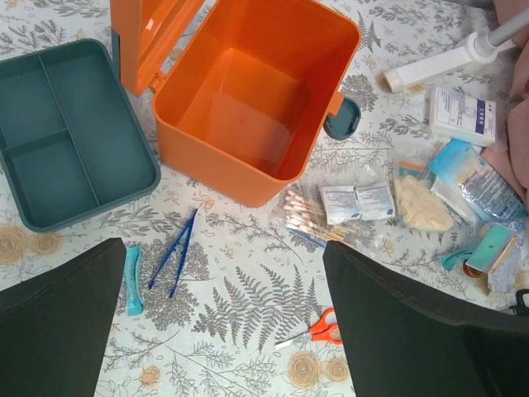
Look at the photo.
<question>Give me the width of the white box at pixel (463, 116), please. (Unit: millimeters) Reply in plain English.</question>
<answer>In reality, the white box at pixel (463, 116) is 66 millimeters wide.</answer>
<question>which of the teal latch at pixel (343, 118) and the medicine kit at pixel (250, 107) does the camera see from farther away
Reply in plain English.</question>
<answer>Comparing how far the teal latch at pixel (343, 118) and the medicine kit at pixel (250, 107) are from the camera, the farther is the medicine kit.</answer>
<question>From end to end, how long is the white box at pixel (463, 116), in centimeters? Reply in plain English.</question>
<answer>The actual length of the white box at pixel (463, 116) is close to 10.1 centimeters.</answer>
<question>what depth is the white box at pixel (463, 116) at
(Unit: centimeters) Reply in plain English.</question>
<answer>Relative to the camera, the white box at pixel (463, 116) sits at a depth of 51.2 centimeters.</answer>
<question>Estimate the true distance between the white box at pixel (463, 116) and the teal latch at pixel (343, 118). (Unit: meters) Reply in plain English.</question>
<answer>The straight-line distance between the white box at pixel (463, 116) and the teal latch at pixel (343, 118) is 0.262 meters.</answer>
